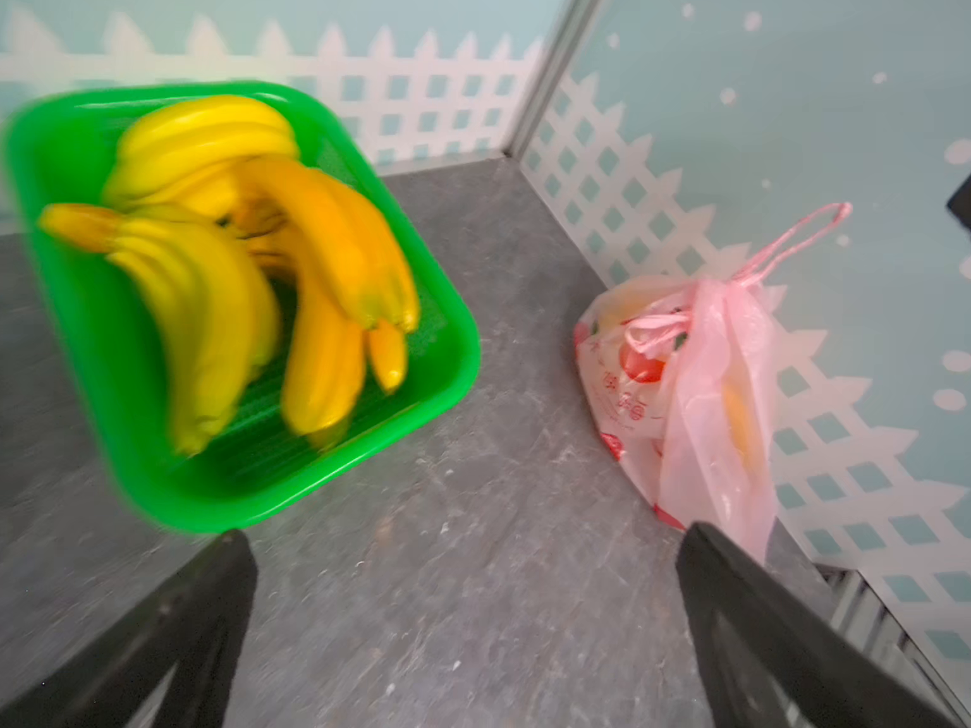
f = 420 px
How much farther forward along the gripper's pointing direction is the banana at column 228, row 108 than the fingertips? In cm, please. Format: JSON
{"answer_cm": 35.9}

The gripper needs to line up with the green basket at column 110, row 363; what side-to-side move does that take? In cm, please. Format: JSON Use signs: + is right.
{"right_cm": -23.1}

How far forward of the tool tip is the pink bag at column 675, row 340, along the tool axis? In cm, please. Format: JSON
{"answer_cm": 28.5}

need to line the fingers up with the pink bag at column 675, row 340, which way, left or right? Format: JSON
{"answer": "right"}

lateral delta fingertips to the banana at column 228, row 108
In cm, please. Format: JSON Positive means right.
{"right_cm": -20.9}

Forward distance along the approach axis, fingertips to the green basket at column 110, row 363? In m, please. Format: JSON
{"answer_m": 0.178}

